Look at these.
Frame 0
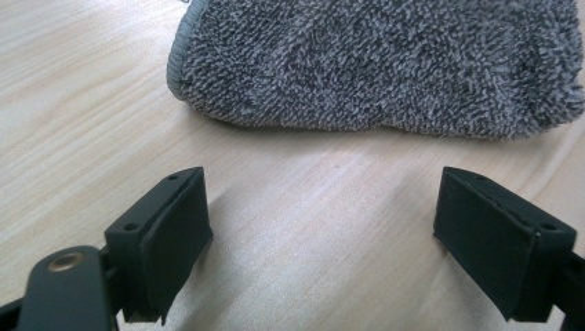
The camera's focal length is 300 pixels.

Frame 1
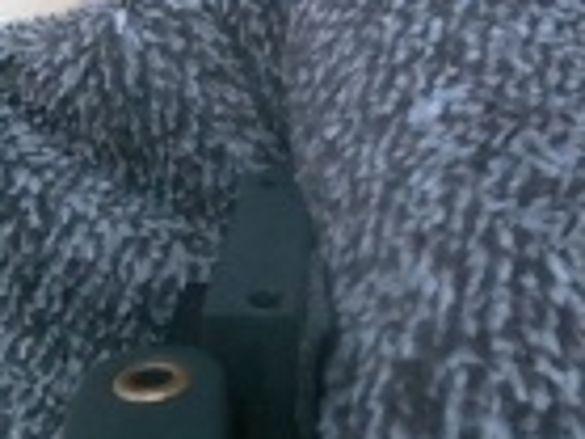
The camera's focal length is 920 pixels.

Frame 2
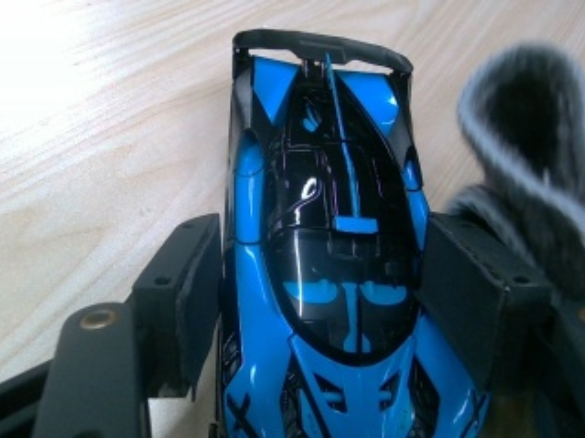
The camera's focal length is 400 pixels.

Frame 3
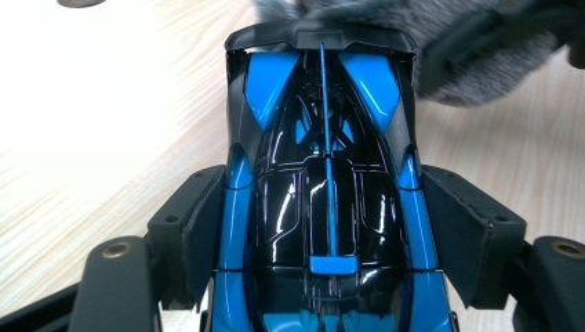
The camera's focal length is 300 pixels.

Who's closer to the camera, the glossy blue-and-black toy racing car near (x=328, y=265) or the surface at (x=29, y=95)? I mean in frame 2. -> Looking at the glossy blue-and-black toy racing car near (x=328, y=265) and the surface at (x=29, y=95), the camera sits closer to the glossy blue-and-black toy racing car near (x=328, y=265).
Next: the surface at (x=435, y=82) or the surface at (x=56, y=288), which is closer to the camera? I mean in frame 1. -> Looking at the surface at (x=435, y=82) and the surface at (x=56, y=288), the camera sits closer to the surface at (x=435, y=82).
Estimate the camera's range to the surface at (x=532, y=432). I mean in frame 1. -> Judging by eye, the surface at (x=532, y=432) is 60 mm from the camera.
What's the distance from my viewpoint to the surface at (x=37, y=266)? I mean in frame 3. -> Relative to the camera, the surface at (x=37, y=266) sits at a depth of 149 mm.
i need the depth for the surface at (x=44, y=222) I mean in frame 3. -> The distance from the camera to the surface at (x=44, y=222) is 163 mm.
